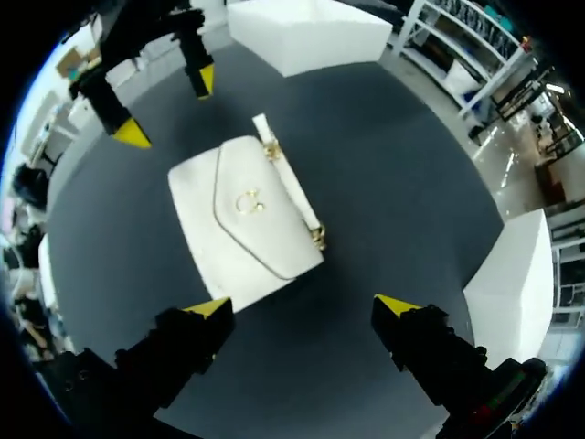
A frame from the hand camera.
Question: What's the distance from my viewpoint to the point at [215, 242] (centimetres)? Tell me briefly.
Answer: The point at [215, 242] sits 20.2 centimetres from the camera.

Question: What's the camera's distance to the point at [409, 301] (centimetres)? Tell me briefly.
Answer: The depth of the point at [409, 301] is 25.6 centimetres.

Question: Work out how far the point at [383, 90] is from the camera's viewpoint. (Unit: centimetres) Tell me briefly.
Answer: In camera coordinates, the point at [383, 90] has a depth of 34.6 centimetres.

